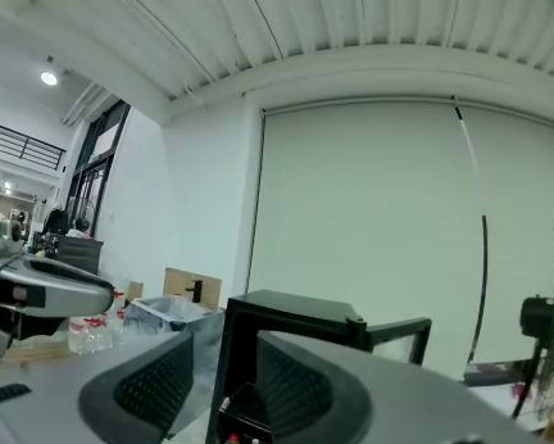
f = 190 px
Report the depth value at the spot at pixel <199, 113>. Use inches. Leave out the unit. 68.8
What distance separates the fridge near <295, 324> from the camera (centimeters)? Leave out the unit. 47.2
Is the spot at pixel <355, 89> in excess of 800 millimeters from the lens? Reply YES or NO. YES.
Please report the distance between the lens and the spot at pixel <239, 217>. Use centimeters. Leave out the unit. 137.1
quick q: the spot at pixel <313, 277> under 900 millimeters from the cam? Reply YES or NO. NO.
